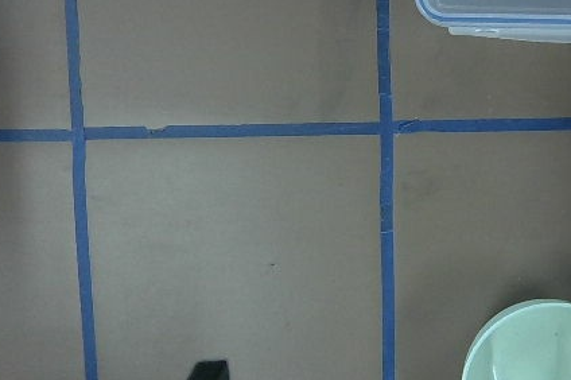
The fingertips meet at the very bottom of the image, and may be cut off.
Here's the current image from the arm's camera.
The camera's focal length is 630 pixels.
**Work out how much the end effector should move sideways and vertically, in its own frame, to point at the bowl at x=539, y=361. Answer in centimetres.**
Shift 12 centimetres right and 15 centimetres down.

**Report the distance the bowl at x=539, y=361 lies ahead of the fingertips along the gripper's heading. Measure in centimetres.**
The bowl at x=539, y=361 is 33 centimetres ahead.

